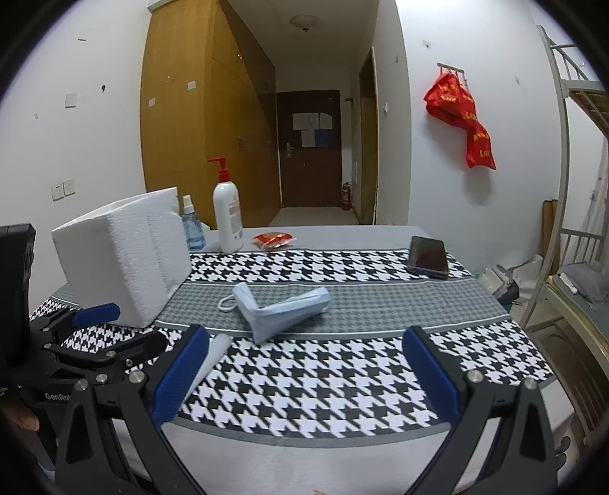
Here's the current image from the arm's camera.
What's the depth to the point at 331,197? around 391.4 centimeters
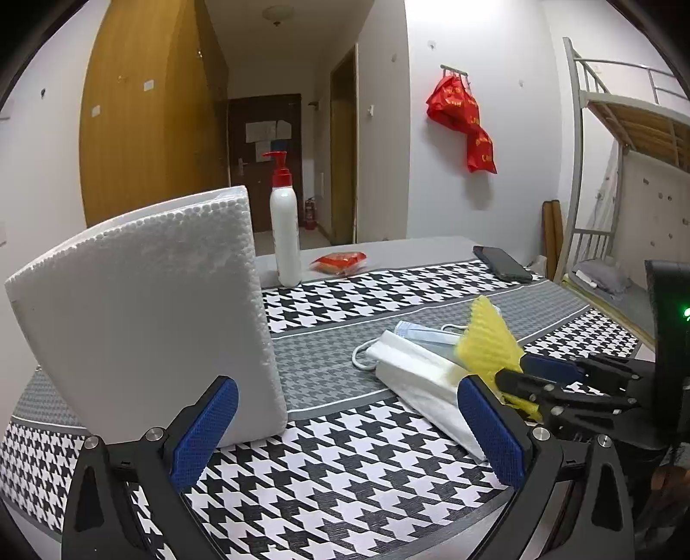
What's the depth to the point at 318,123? around 286.8 centimeters
